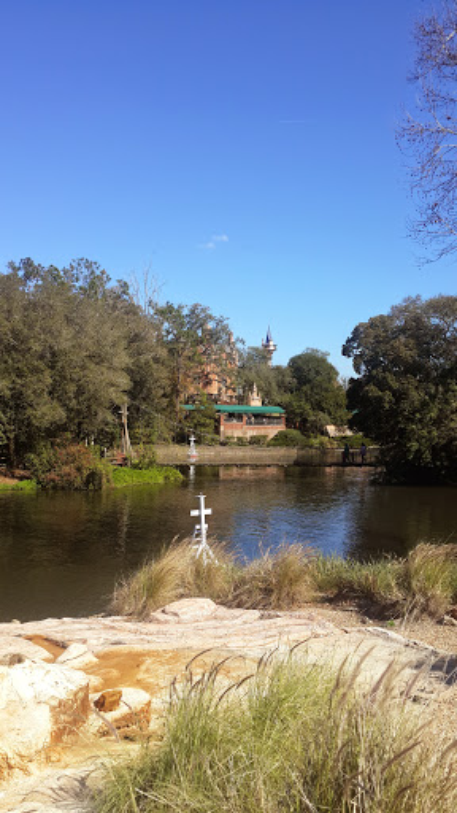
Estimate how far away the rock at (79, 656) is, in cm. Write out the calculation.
Endpoints: (56, 658), (98, 658)
True size ≈ 32.6 cm
Size in the image = 98 - 56 = 42 px
Focal length ≈ 620 px
Depth = focal length × true size / size in the image = 620 × 32.6 / 42 = 481.2 cm
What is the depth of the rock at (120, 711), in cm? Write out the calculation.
Endpoints: (89, 719), (150, 719)
True size ≈ 32.8 cm
Size in the image = 150 - 89 = 61 px
Depth = focal length × true size / size in the image = 620 × 32.8 / 61 = 333.4 cm
